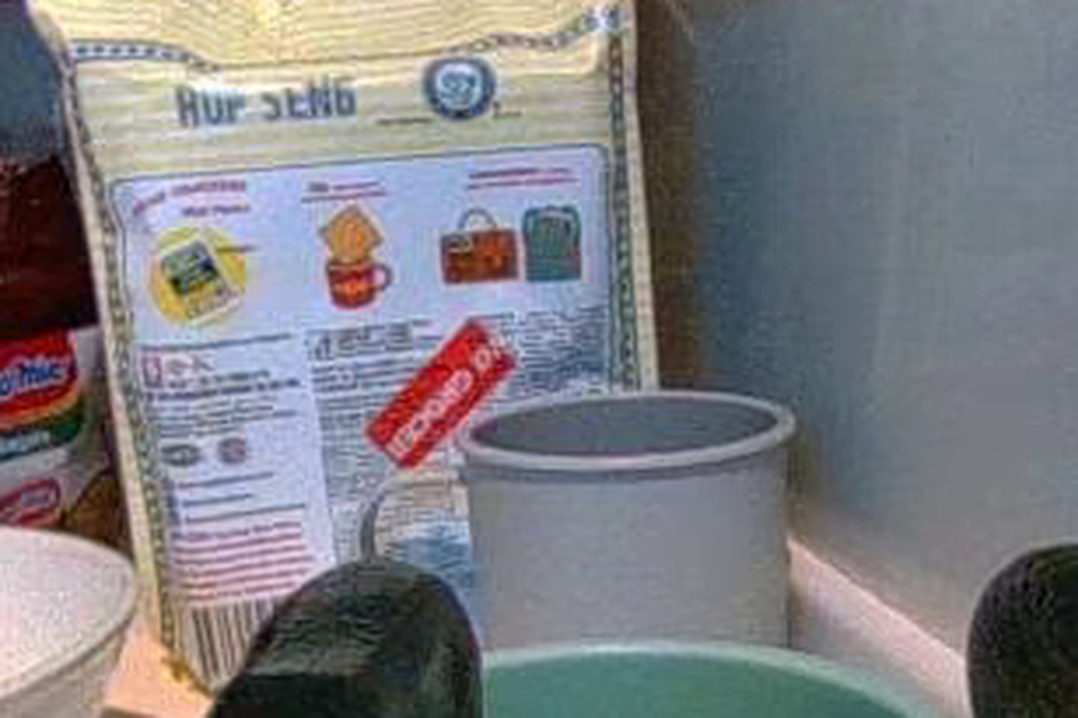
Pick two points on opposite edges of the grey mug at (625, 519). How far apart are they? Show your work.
True size ≈ 7.8 cm
Opposite edges: (471, 521), (786, 517)
Size in pixels = √((786 − 471)² + (521 − 517)²) = 315 px
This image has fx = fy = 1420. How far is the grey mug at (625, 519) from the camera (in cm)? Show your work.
Distance from the camera = focal length × true size ÷ size in pixels = 1420 × 7.8 ÷ 315 = 35.2 cm
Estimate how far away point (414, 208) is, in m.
0.374
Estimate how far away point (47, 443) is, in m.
0.453
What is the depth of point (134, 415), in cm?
38.9
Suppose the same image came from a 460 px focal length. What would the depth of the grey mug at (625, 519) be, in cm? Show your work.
Distance from the camera = focal length × true size ÷ size in pixels = 460 × 7.8 ÷ 315 = 11.4 cm
